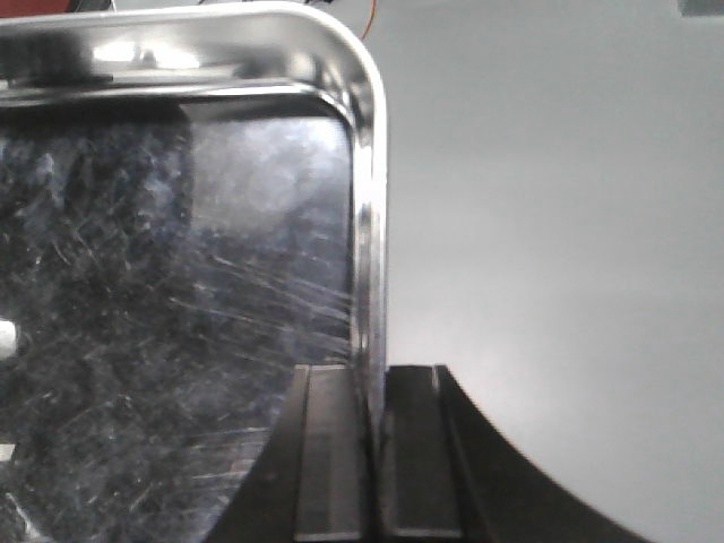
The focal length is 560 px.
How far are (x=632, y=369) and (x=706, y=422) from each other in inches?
6.58

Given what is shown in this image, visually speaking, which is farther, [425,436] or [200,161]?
[200,161]

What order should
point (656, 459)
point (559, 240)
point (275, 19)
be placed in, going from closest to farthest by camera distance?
1. point (275, 19)
2. point (656, 459)
3. point (559, 240)

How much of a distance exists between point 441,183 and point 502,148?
0.180 m

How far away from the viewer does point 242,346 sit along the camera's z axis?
0.492ft

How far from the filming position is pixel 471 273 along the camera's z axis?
1.287 metres

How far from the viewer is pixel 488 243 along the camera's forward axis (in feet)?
4.276

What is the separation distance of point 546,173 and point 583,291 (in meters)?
0.293

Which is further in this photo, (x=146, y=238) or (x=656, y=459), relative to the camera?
(x=656, y=459)

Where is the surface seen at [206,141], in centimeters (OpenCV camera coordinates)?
(-4.3, -3.0, 15.2)

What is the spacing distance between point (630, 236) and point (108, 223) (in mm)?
1374

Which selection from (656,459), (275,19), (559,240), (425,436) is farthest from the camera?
(559,240)

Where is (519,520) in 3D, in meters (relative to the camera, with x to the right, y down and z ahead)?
(0.019, 0.032, 0.068)

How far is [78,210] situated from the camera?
0.516 feet

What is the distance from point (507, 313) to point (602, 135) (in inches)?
23.80

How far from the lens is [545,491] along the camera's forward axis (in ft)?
0.240

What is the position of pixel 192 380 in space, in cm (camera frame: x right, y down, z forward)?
(-4.5, 3.3, 14.9)

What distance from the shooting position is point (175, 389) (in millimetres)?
150

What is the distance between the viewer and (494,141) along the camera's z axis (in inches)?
58.69

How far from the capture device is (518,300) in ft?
3.954

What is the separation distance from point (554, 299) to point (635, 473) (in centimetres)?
40.7

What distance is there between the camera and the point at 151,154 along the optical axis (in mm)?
152

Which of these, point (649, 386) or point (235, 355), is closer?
point (235, 355)
